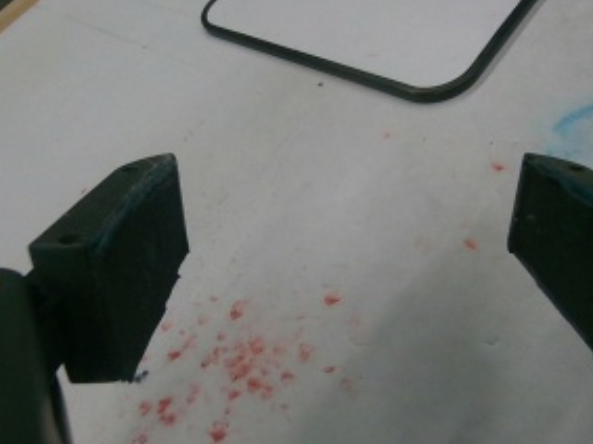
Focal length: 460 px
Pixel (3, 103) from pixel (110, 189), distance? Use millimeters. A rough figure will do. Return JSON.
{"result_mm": 243}
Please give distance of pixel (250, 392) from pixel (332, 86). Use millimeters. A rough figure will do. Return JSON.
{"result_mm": 122}
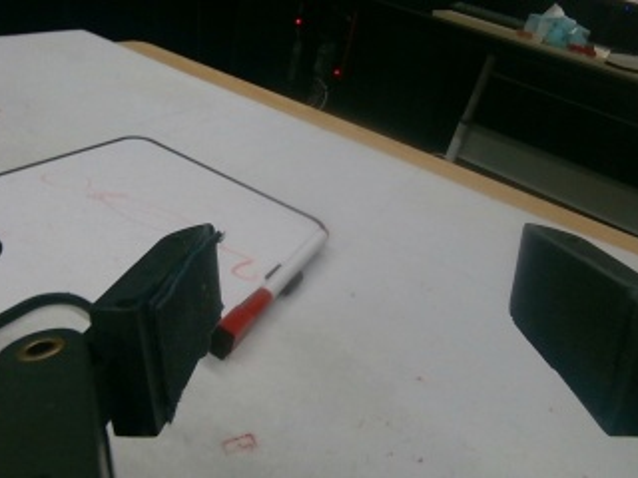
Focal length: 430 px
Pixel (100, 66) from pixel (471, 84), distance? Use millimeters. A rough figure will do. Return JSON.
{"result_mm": 1431}
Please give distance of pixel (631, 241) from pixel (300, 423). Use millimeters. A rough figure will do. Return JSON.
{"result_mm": 434}
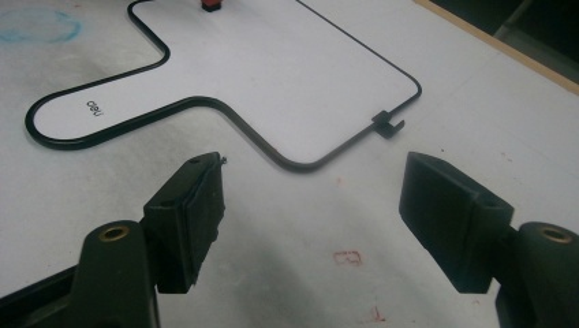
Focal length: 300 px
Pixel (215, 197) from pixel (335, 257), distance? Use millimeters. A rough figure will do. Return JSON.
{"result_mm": 77}
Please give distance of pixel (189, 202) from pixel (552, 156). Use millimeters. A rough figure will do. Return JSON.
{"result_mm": 289}
